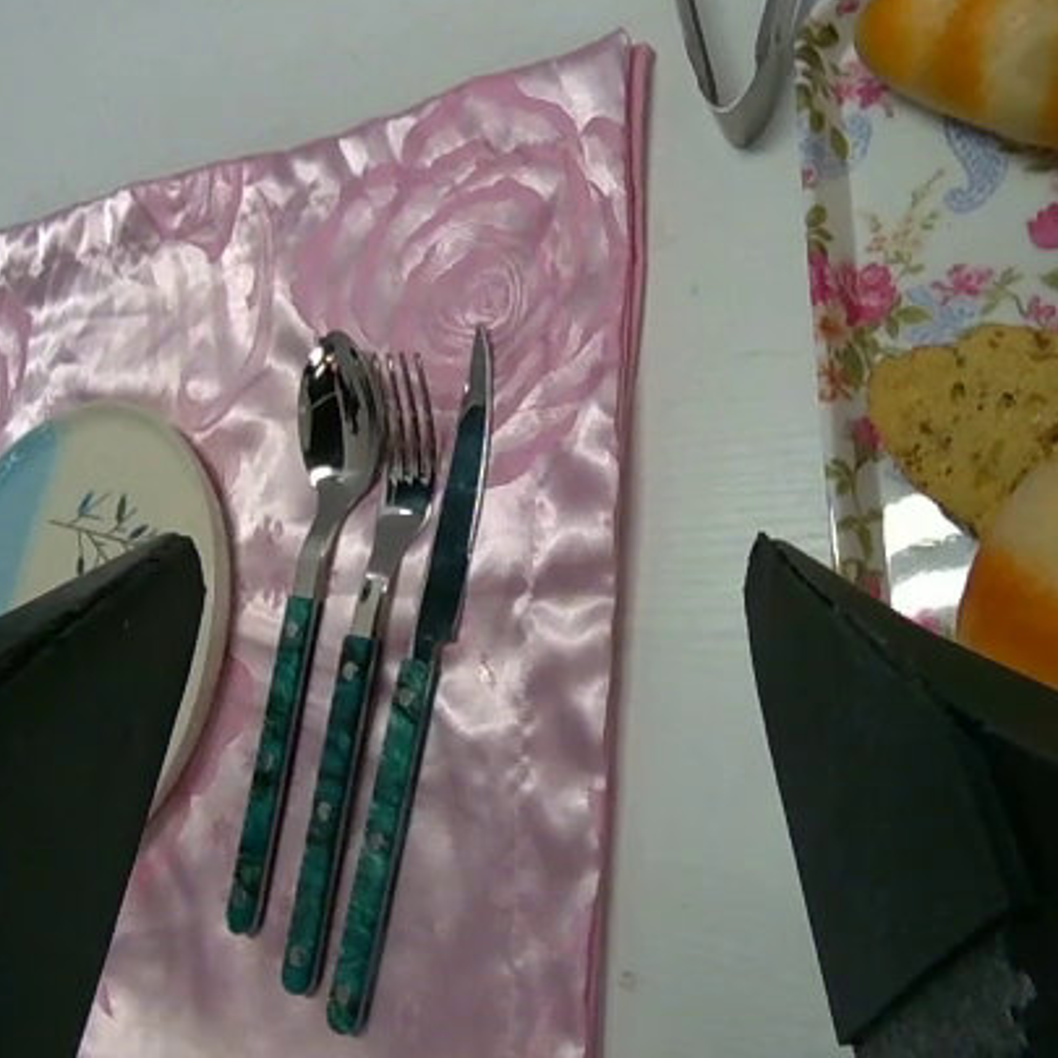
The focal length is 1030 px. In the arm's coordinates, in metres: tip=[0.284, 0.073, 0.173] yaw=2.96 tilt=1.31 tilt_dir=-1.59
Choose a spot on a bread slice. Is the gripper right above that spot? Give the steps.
Bread slice: pixel (999, 403)
Going straight down, the gripper lands at: (803, 695)
Error right in the image ≈ 0.063 m
Error up in the image ≈ 0.058 m
Image right, in the arm's axes = (cos(yaw), sin(yaw)) = (cos(2.96), sin(2.96)) = (-0.984, 0.181)
Image up, in the arm's axes = (-sin(yaw), cos(yaw)) = (-0.181, -0.984)
Move = error right × image right + error up × image up = 0.063 × (-0.984, 0.181) + 0.058 × (-0.181, -0.984) = (-0.072, -0.046) m
New position = tip + move = (0.284, 0.073) + (-0.072, -0.046) = (0.212, 0.027) m
Length of the move = √((-0.072)² + (-0.046)²) = 0.085 m
Lined up (within 0.02 m)? 0.085 ≥ 0.02, so no
